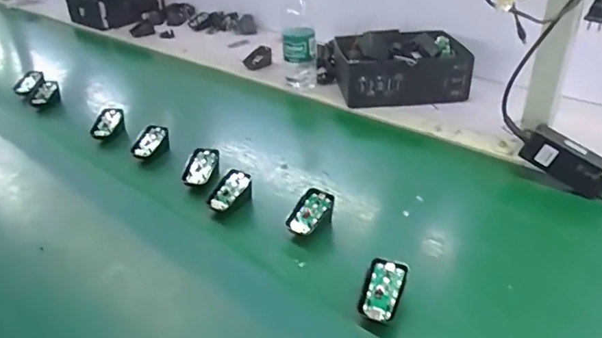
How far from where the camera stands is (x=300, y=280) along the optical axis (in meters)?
0.58

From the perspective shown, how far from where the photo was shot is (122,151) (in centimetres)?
88.1

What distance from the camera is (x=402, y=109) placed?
92.6cm

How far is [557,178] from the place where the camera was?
26.85 inches

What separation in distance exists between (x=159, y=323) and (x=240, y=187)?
21.5cm

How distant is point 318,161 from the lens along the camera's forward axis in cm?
101.8

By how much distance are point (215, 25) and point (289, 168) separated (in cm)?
87.5

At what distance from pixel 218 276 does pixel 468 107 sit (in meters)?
0.61

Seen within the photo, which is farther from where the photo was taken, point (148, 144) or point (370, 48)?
point (370, 48)

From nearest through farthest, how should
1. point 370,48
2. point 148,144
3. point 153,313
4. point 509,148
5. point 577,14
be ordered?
point 153,313
point 577,14
point 509,148
point 148,144
point 370,48

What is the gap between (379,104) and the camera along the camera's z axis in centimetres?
91.4

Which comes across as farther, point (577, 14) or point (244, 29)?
point (244, 29)

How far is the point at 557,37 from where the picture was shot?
0.63 metres

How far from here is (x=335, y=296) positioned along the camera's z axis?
578mm

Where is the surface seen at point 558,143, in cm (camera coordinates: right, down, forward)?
(34.7, -3.5, 64.0)

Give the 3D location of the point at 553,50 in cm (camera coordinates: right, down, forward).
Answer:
(34.1, -16.1, 64.0)

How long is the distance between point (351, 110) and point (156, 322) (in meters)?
0.51

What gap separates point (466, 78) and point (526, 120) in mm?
218

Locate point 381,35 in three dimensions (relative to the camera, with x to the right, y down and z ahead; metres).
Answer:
(0.170, -0.280, 0.999)

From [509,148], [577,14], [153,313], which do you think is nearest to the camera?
[153,313]

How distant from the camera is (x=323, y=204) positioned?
0.63 meters

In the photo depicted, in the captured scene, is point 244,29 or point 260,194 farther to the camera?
point 244,29

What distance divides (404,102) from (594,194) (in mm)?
368
